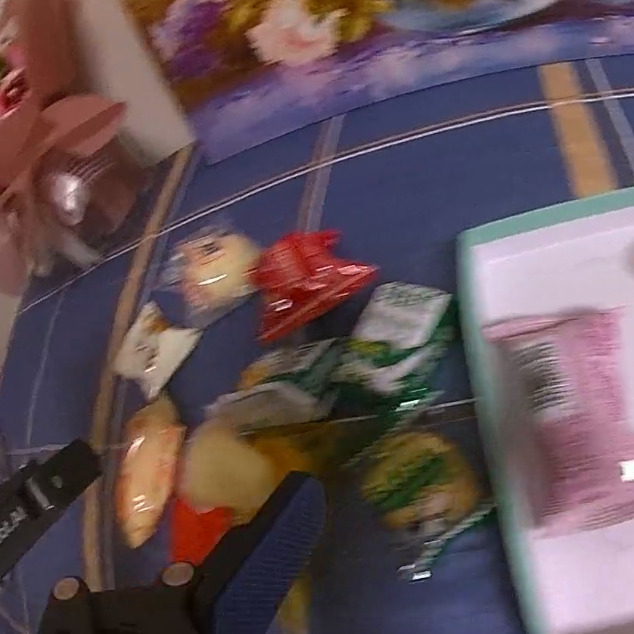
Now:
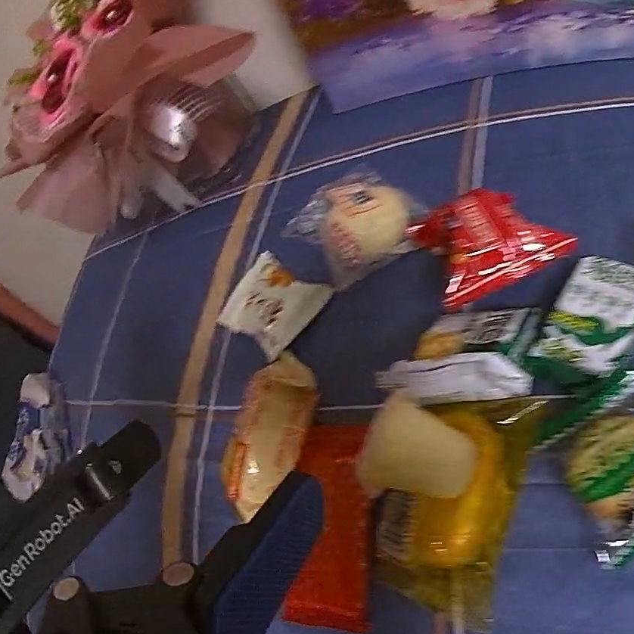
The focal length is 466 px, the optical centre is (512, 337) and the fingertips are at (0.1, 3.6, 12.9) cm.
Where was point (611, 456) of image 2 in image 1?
[400, 471]
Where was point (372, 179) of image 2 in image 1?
[222, 230]
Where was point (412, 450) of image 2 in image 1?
[221, 474]
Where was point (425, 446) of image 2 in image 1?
[228, 468]
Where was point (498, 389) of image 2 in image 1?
[294, 414]
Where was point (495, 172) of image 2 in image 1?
[331, 209]
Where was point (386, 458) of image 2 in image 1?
[199, 482]
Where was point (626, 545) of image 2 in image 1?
[426, 555]
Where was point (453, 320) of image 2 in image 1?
[271, 354]
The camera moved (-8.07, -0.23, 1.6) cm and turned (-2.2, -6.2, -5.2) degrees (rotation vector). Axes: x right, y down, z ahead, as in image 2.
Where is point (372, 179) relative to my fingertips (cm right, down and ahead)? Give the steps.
Match in image 1: (222, 230)
Lens distortion: too large to triangulate
Depth ≈ 29.6 cm
Right of the camera ≈ -9.6 cm
Down from the camera ≈ -10.8 cm
From the fingertips = (right, down, depth) - fingertips = (-9.6, -10.8, 29.6) - (0.1, 3.6, 12.9) = (-9.7, -14.4, 16.7) cm
If I closed now, would that point be between the fingertips? no
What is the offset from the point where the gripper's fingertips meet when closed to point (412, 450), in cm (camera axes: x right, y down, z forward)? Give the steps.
Match in image 1: (221, 474)
Lens distortion: too large to triangulate
Depth ≈ 17.6 cm
Right of the camera ≈ -3.9 cm
Down from the camera ≈ 4.4 cm
From the fingertips = (right, down, depth) - fingertips = (-3.9, 4.4, 17.6) - (0.1, 3.6, 12.9) = (-4.0, 0.8, 4.7) cm
If I closed now, would that point be between the fingertips? no
